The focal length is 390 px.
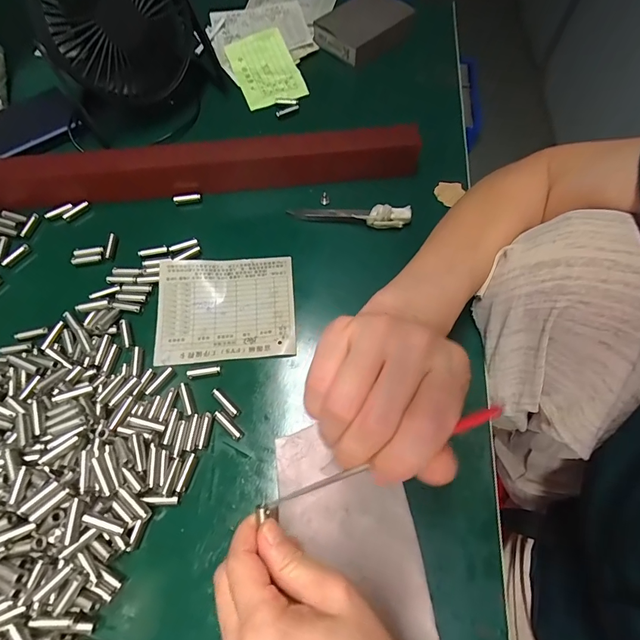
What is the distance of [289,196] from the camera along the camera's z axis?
0.365 m

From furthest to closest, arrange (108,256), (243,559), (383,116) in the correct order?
(383,116)
(108,256)
(243,559)

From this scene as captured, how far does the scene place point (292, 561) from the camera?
0.658 feet

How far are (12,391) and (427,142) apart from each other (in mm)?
440

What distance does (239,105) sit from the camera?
1.387ft

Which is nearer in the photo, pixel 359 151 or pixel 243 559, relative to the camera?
pixel 243 559

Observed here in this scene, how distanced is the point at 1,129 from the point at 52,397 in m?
0.313

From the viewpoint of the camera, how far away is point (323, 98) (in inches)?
18.05

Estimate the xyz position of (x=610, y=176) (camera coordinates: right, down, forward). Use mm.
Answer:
(174, -86, 236)

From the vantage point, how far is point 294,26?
455 millimetres

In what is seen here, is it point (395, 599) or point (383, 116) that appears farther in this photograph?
point (383, 116)

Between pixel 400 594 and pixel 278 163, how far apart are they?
1.080 ft

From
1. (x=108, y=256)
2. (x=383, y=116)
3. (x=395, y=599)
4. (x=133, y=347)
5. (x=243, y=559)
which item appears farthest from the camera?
(x=383, y=116)

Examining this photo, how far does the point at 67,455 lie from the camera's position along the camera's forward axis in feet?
0.833

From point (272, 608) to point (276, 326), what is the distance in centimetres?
18.3

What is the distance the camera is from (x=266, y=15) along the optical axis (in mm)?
466

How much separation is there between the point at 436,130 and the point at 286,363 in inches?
11.53

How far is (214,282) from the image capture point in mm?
327

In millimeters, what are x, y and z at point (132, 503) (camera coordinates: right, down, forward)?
(-119, 116, 249)

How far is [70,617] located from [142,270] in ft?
0.772

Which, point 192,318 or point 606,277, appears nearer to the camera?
point 606,277

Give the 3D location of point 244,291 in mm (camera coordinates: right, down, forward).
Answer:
(-62, -24, 326)

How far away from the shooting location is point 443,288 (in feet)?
0.803
